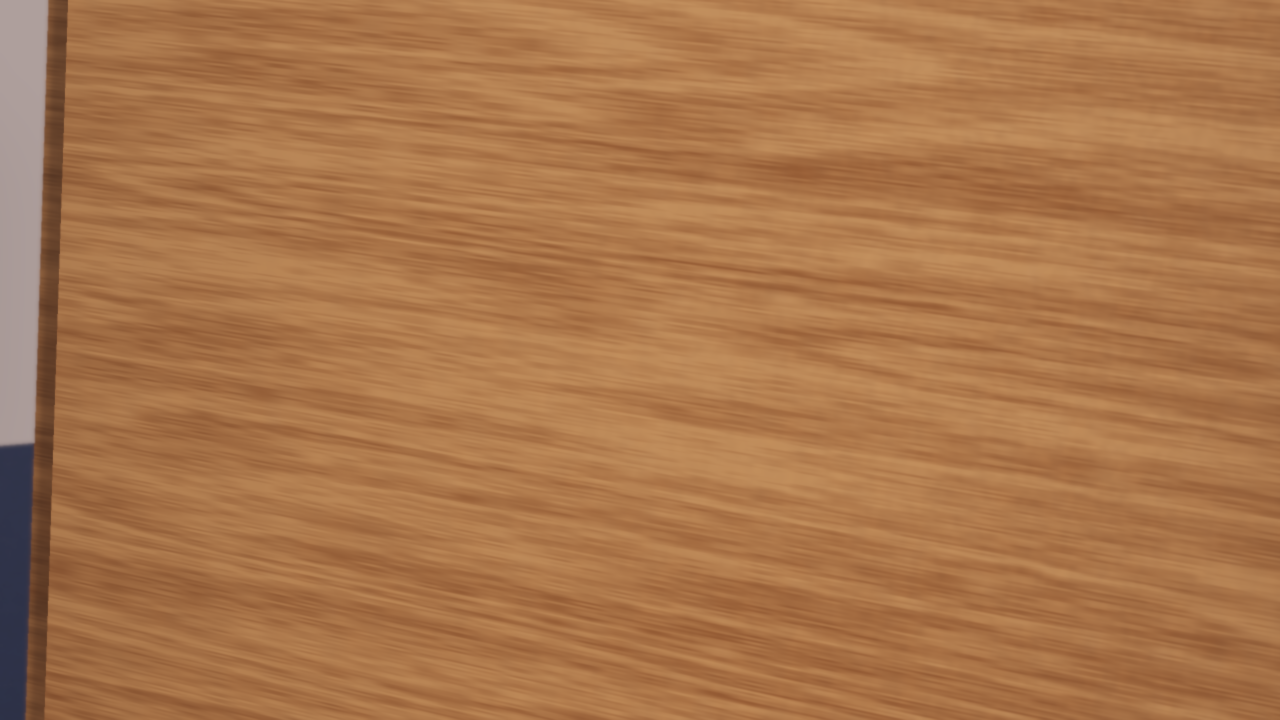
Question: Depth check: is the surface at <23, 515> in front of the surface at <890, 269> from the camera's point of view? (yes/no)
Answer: No.

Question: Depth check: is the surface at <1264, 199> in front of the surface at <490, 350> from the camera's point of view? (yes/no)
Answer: Yes.

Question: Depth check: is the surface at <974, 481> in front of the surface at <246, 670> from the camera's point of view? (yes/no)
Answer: Yes.

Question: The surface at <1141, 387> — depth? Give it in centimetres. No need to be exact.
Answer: 31 cm.

